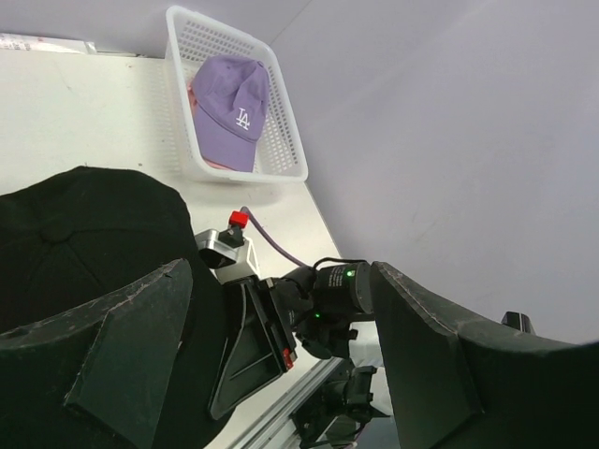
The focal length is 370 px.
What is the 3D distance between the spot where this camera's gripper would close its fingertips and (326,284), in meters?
0.267

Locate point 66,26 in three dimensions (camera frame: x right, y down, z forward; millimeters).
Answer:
(-382, -341, 615)

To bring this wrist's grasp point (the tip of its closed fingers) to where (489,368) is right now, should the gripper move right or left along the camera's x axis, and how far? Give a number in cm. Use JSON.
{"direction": "right", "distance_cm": 3.7}

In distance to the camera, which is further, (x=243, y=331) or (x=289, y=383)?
(x=289, y=383)

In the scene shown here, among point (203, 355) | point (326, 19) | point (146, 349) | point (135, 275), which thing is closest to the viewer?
point (146, 349)

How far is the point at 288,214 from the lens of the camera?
84.7 cm

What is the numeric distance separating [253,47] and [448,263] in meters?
0.648

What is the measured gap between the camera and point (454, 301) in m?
0.814

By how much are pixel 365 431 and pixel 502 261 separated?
456 mm

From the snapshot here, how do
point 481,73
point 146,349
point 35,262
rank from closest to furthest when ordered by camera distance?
point 146,349, point 35,262, point 481,73

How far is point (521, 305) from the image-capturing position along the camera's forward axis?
2.389ft

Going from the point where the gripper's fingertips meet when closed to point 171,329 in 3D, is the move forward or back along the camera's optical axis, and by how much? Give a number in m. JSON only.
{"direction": "back", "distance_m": 0.023}

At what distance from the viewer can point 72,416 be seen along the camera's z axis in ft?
0.236

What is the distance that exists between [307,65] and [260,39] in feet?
0.443

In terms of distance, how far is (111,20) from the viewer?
64.3cm

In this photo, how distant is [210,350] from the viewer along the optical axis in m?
0.313

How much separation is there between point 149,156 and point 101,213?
0.456 meters

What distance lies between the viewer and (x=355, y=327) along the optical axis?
0.454 metres

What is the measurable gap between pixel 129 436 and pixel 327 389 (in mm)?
671

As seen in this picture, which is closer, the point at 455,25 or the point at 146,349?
the point at 146,349

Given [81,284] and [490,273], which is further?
[490,273]

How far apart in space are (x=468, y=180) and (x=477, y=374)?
75.4 centimetres

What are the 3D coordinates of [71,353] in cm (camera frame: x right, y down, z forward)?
(-4.3, 2.4, 7.1)

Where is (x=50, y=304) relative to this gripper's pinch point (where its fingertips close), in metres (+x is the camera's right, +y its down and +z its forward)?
(-0.131, 0.026, 0.055)

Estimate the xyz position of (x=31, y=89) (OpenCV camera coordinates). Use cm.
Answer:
(-40.3, -21.4, 56.0)

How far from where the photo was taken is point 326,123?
899 mm

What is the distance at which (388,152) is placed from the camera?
0.821 m
